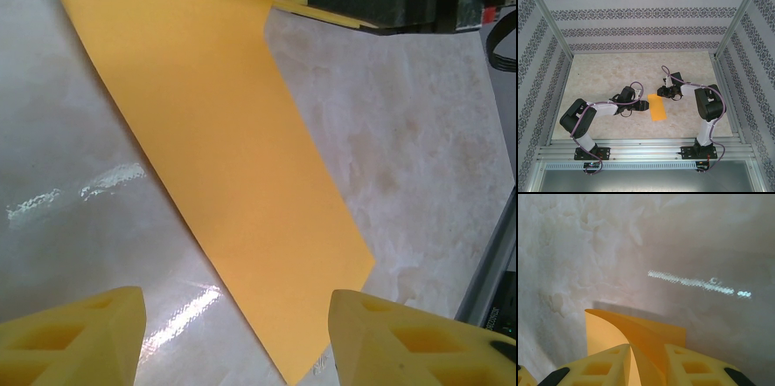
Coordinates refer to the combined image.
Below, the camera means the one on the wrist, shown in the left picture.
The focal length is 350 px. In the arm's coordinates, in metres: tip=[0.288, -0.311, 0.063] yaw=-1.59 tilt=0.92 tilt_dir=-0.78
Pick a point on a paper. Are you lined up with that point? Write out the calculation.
Paper: pixel (223, 141)
Spot straight below the gripper: (153, 285)
Gap right in the picture ≈ 0.030 m
Gap up in the picture ≈ 0.060 m
Picture right, in the arm's axes = (cos(yaw), sin(yaw)) = (cos(-1.59), sin(-1.59)) = (-0.019, -1.000)
Picture up, in the arm's axes = (-sin(yaw), cos(yaw)) = (1.000, -0.019)
Move = gap right × picture right + gap up × picture up = 0.030 × (-0.019, -1.000) + 0.060 × (1.000, -0.019) = (0.059, -0.031) m
New position = tip + move = (0.288, -0.311) + (0.059, -0.031) = (0.347, -0.342) m
Length of the move = √(0.059² + (-0.031)²) = 0.067 m
Lined up (within 0.02 m)? 0.067 ≥ 0.02, so no
